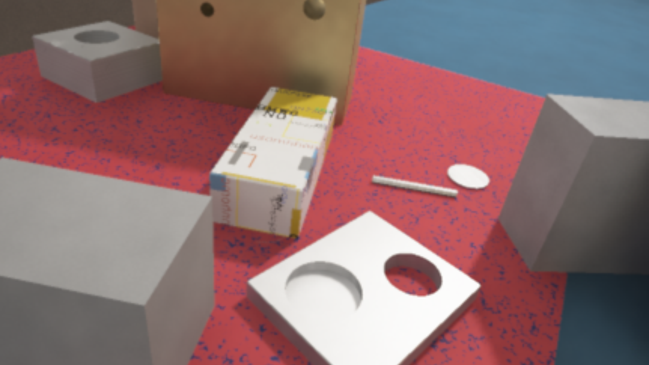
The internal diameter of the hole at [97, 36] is 3.0 centimeters.
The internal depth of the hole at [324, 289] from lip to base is 0.5 centimeters.
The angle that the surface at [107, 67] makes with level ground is 90 deg.
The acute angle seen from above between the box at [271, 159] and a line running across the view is 80 deg.
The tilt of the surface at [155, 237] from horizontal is 0 deg.
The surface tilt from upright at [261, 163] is 90 deg.
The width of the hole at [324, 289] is 3.1 centimeters.
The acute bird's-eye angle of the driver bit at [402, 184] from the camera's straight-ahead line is 86 deg.
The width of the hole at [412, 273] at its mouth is 2.5 centimeters.
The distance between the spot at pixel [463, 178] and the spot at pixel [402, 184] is 4.1 centimeters.
